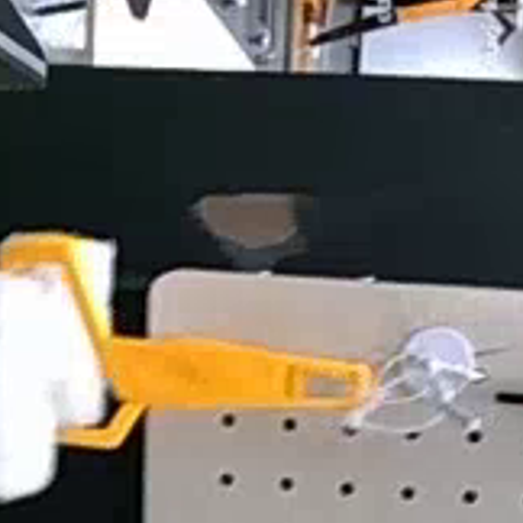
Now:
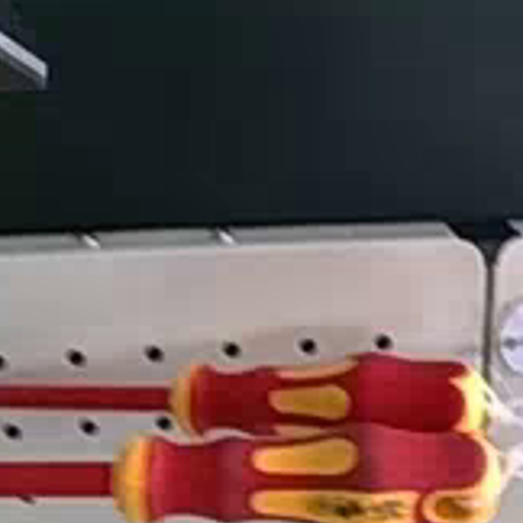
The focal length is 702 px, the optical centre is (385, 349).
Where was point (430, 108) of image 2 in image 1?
out of view
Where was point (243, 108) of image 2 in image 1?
out of view
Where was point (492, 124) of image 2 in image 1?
out of view
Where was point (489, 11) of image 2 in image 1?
out of view
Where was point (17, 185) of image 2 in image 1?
out of view
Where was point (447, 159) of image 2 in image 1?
out of view
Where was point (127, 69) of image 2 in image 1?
out of view
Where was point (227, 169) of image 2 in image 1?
out of view
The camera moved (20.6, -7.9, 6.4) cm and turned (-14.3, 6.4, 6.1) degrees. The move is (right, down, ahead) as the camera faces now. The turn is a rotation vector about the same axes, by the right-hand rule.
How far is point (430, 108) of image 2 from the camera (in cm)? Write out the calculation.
In image 1: out of view, so can't triangulate
Estimated depth ≈ 27.4 cm
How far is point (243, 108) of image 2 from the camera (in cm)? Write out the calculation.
In image 1: out of view, so can't triangulate
Estimated depth ≈ 26.8 cm
